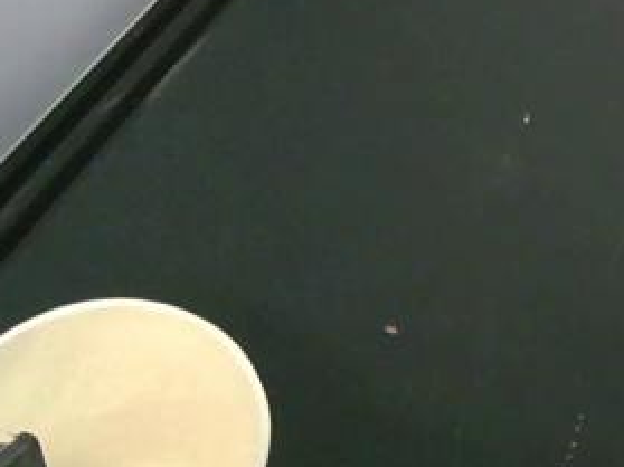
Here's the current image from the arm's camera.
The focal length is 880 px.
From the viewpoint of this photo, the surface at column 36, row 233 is 42.4 centimetres away.
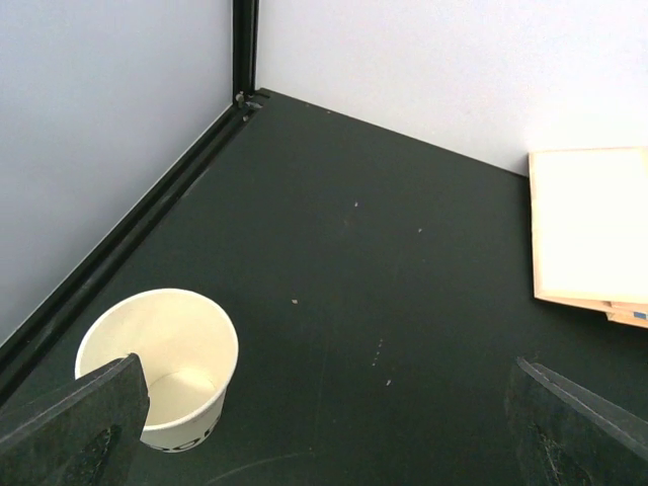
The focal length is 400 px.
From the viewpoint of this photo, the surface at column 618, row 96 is 51.7 centimetres away.
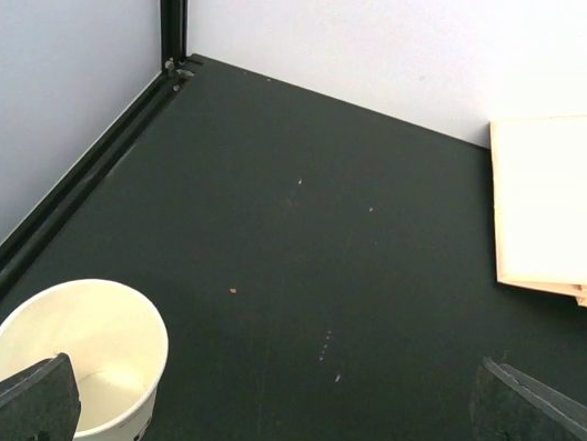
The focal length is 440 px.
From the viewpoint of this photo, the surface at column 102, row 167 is 46.1 centimetres away.
